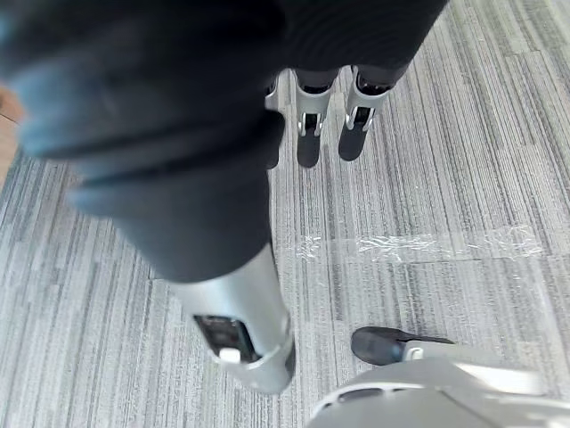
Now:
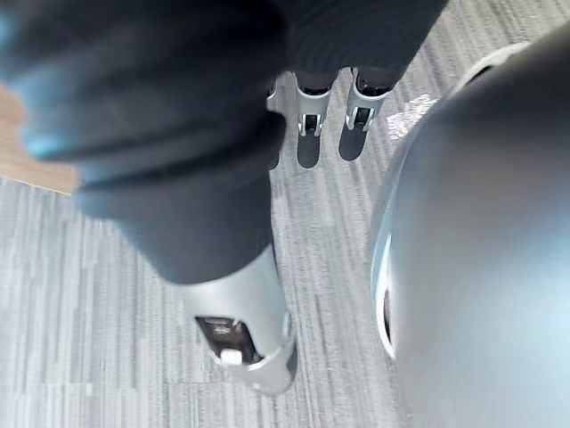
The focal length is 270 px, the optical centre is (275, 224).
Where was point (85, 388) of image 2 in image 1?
out of view
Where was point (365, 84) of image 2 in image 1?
on the gripper
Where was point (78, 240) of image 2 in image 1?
out of view
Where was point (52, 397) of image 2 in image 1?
out of view
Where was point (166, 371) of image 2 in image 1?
out of view
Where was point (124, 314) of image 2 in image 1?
[12, 385]
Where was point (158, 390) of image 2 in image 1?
out of view
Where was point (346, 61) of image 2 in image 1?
on the gripper
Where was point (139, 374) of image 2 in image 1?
out of view
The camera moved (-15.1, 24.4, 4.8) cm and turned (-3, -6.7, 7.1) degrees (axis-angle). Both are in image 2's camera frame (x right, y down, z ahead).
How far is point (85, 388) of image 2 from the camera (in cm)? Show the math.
Same point in image 1: out of view, so can't triangulate
Depth by eye ≈ 88.5 cm
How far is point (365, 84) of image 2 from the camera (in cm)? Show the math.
Same point in image 1: it moves with the camera, so can't triangulate
Depth by eye ≈ 12.7 cm
